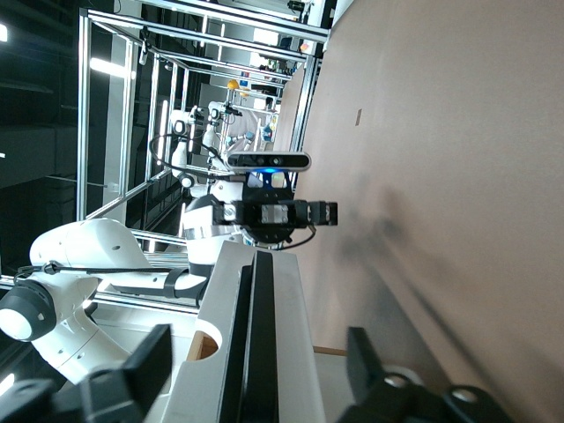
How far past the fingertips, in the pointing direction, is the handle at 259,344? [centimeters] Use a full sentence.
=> To be level with the handle at 259,344, the gripper must still advance 2.8 centimeters.
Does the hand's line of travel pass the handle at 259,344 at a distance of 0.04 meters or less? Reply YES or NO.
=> YES
